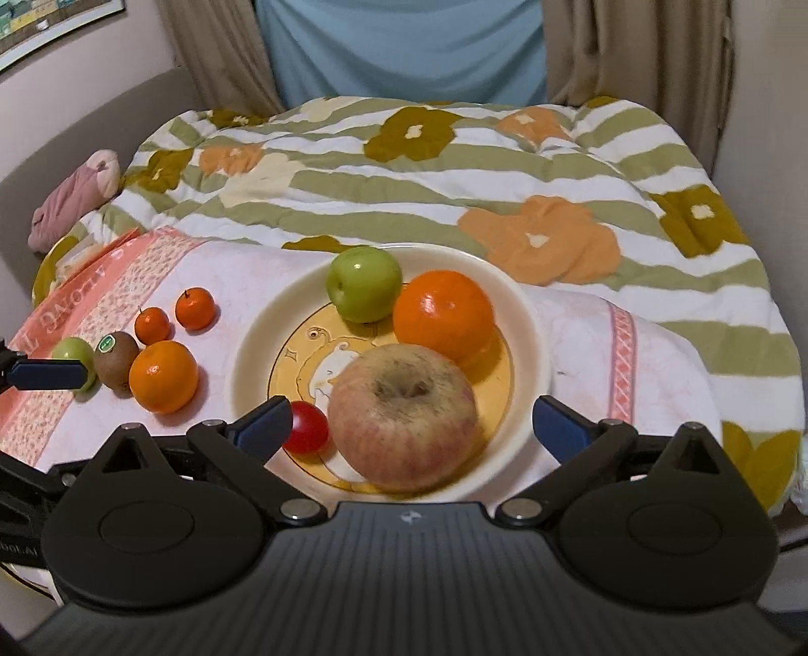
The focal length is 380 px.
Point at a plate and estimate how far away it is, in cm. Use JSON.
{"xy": [298, 344], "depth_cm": 27.0}
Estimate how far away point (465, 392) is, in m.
0.17
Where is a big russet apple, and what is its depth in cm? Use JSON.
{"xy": [402, 406], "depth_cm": 15.5}
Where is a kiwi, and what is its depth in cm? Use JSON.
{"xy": [116, 351], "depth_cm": 25.3}
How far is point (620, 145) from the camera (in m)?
0.76
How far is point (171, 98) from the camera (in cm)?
120.3
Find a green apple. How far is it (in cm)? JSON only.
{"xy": [363, 283], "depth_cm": 24.5}
